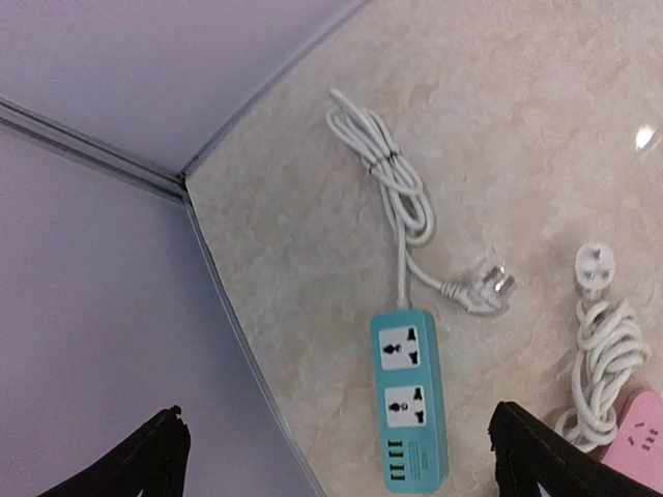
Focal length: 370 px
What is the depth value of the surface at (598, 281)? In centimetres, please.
Its depth is about 21.2 centimetres.

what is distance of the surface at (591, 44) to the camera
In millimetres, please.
I'd estimate 274 millimetres.

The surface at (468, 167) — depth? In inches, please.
12.6 inches.

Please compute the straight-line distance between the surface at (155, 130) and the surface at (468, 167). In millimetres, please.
Roughly 435 millimetres.

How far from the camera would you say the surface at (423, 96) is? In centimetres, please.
Around 36.0 centimetres.

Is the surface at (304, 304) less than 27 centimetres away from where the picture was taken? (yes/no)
no

